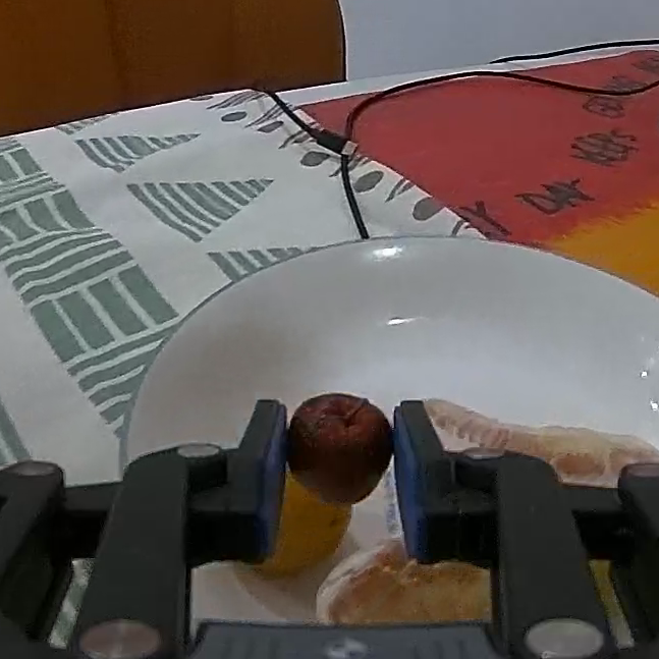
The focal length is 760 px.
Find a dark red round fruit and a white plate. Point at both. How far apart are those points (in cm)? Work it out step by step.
Dark red round fruit: at (337, 434), depth ≈ 13.3 cm
White plate: at (517, 333), depth ≈ 28.5 cm
Offset in the image plane ≈ 6.8 cm
Depth offset = 28.5 − 13.3 = 15.2 cm
Straight-line distance = √(offset in the image plane² + depth offset²) = √(6.8² + 15.2²) = 16.7 cm
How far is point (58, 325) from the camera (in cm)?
29.8
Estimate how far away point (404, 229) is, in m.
0.368
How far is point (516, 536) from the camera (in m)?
0.080
